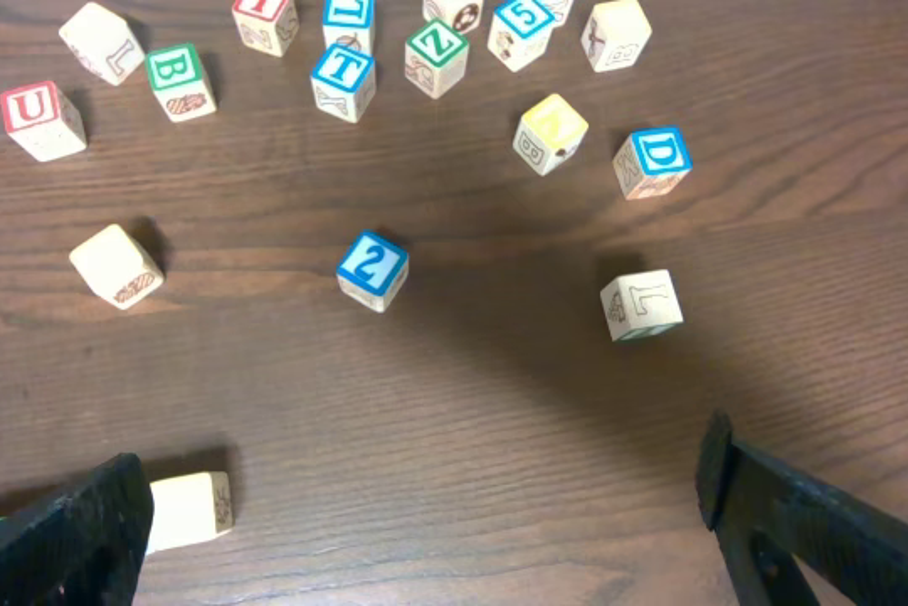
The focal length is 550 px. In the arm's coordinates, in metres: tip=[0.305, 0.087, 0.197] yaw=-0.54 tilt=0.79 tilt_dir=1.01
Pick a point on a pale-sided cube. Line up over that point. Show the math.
Pale-sided cube: at (638, 297)
Spot straight below the gripper: (410, 504)
Gap right in the picture ≈ 0.121 m
Gap up in the picture ≈ 0.106 m
Picture right, in the arm's axes = (cos(yaw), sin(yaw)) = (cos(-0.54), sin(-0.54)) = (0.858, -0.514)
Picture up, in the arm's axes = (-sin(yaw), cos(yaw)) = (0.514, 0.858)
Move = gap right * picture right + gap up * picture up = 0.121 * (0.858, -0.514) + 0.106 * (0.514, 0.858) = (0.158, 0.029) m
Target = tip + move = (0.305, 0.087) + (0.158, 0.029) = (0.463, 0.116) m
Distance to move = sqrt(0.158^2 + 0.029^2) = 0.161 m
Lined up before the move (within 0.02 m)? 0.161 >= 0.02, so no
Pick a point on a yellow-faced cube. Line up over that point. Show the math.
Yellow-faced cube: at (552, 128)
Spot straight below the gripper: (410, 504)
Gap right in the picture ≈ 0.081 m
Gap up in the picture ≈ 0.211 m
Picture right, in the arm's axes = (cos(yaw), sin(yaw)) = (cos(-0.54), sin(-0.54)) = (0.858, -0.514)
Picture up, in the arm's axes = (-sin(yaw), cos(yaw)) = (0.514, 0.858)
Move = gap right * picture right + gap up * picture up = 0.081 * (0.858, -0.514) + 0.211 * (0.514, 0.858) = (0.178, 0.139) m
Target = tip + move = (0.305, 0.087) + (0.178, 0.139) = (0.483, 0.226) m
Distance to move = sqrt(0.178^2 + 0.139^2) = 0.226 m
Lined up before the move (within 0.02 m)? 0.226 >= 0.02, so no
